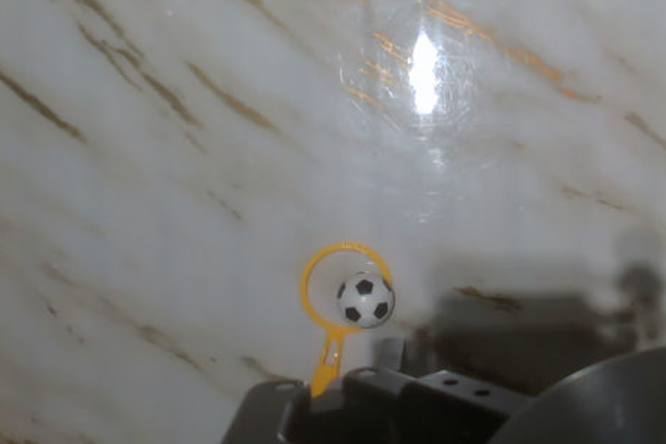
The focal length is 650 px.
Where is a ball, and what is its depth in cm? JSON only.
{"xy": [365, 291], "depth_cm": 39.8}
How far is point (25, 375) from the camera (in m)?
0.431
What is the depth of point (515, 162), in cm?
42.5
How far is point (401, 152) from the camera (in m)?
0.426
